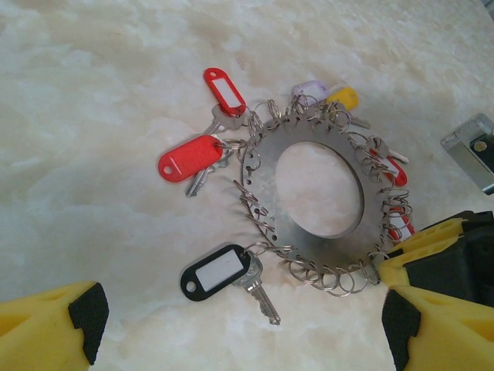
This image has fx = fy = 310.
You're trying to reach the black tag @ (216, 270). Move left or right?
1: right 2: left
2
